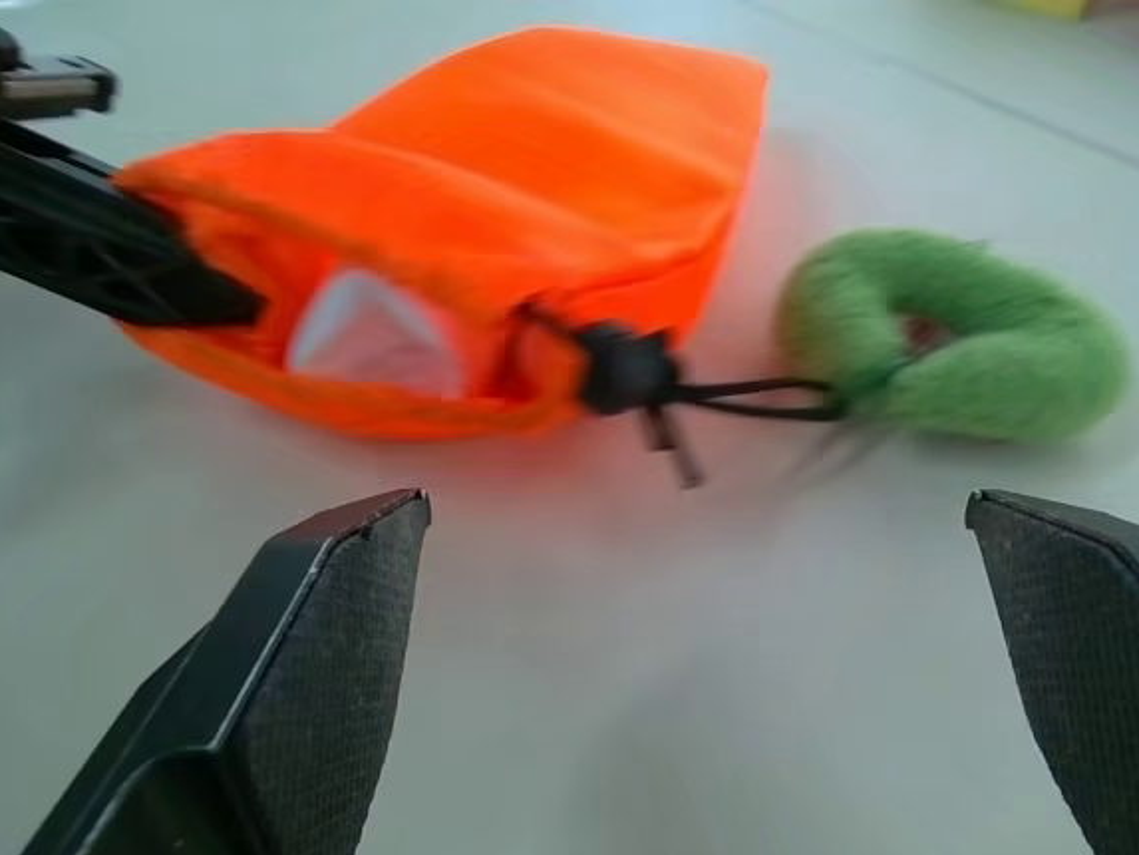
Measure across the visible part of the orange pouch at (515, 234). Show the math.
Physical size ≈ 15.7 cm
Edge pixels: (162, 355), (753, 153)
Apparent size = √((753 - 162)² + (355 - 153)²) = 625 px
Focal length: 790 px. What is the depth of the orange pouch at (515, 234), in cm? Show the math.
Distance = focal length × physical size / apparent size = 790 × 15.7 / 625 = 19.8 cm
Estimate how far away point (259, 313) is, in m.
0.18
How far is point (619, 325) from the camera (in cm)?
14.7
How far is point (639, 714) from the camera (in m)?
0.13
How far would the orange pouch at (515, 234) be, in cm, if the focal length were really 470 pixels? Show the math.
Distance = focal length × physical size / apparent size = 470 × 15.7 / 625 = 11.8 cm
